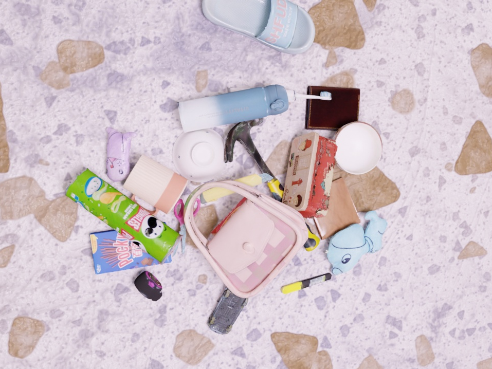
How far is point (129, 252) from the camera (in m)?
0.964
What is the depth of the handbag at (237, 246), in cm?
92.9
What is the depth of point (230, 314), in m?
1.007
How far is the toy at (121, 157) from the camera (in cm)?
94.4
